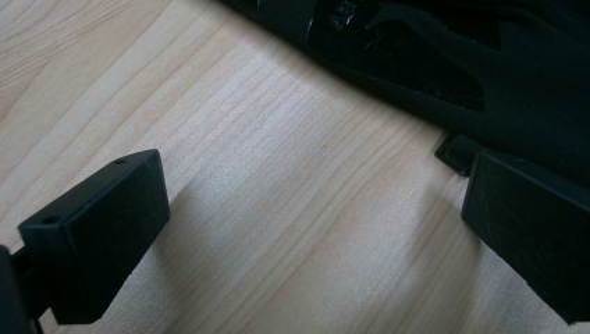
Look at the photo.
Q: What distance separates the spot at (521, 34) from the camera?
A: 109 mm.
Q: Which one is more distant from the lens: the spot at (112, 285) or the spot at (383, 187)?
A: The spot at (383, 187).
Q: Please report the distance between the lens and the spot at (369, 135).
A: 107 mm.
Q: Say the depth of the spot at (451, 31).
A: 110 mm.
